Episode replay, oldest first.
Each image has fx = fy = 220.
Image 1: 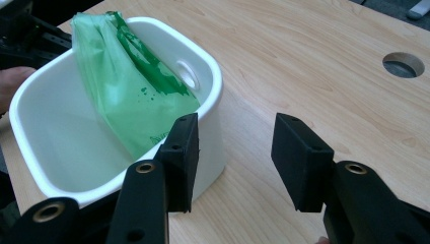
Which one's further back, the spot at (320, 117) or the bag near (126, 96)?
the spot at (320, 117)

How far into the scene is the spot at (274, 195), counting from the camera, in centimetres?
about 24.7 cm

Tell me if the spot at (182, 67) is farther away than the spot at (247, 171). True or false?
false

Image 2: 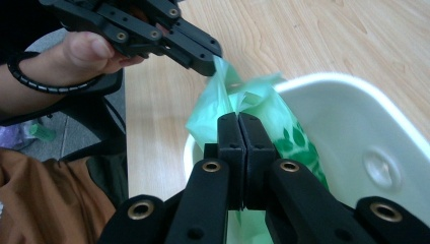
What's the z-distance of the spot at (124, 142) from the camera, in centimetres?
about 48.3 cm

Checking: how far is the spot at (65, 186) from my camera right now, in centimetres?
about 33.2 cm

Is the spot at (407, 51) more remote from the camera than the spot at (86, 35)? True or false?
true

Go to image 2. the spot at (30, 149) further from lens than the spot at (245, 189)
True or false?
true

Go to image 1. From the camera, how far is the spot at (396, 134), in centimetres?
about 26.3 cm

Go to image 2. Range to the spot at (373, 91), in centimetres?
about 12.9 cm

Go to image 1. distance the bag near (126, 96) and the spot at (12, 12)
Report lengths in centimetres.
about 17.7 cm

